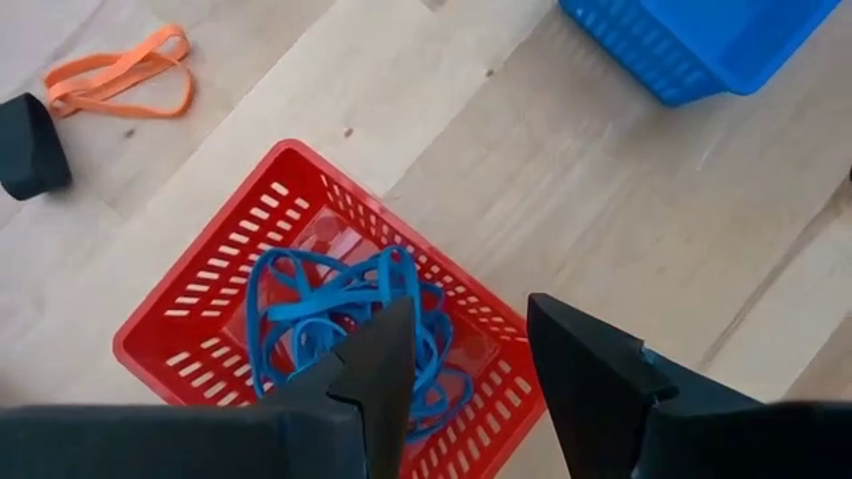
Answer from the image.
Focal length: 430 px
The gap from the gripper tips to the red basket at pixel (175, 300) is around 138 mm.
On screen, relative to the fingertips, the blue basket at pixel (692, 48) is higher.
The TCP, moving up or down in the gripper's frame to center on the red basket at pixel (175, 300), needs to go 29 mm down.
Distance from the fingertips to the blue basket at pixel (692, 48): 166 mm.
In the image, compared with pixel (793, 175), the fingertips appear lower.
